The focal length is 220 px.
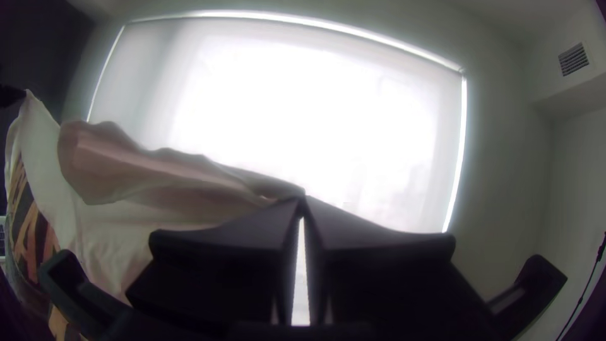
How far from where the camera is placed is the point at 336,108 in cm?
64.8

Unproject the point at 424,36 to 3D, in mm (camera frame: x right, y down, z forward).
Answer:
(442, -397, 631)

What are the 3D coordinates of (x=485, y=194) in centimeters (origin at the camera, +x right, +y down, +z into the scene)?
(62.8, 17.4, 54.0)

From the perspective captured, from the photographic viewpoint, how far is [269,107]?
65.3 centimetres

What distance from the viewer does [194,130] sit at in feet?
2.158

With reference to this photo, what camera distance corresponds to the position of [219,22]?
0.689 metres

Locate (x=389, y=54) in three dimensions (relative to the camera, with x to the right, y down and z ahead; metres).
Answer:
(0.296, -0.310, 0.660)

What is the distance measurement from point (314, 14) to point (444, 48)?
0.503 meters

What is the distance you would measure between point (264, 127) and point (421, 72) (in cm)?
57.2

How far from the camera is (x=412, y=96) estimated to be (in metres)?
0.648

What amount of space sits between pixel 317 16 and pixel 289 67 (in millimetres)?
228

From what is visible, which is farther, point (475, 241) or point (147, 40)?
point (147, 40)

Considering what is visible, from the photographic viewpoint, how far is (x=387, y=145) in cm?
63.9

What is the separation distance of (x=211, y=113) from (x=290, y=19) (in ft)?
1.395

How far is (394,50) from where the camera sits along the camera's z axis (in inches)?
26.04

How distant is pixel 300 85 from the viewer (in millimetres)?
656

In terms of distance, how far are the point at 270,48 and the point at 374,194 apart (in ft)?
1.892

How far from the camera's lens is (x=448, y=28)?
619mm

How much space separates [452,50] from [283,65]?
643 millimetres
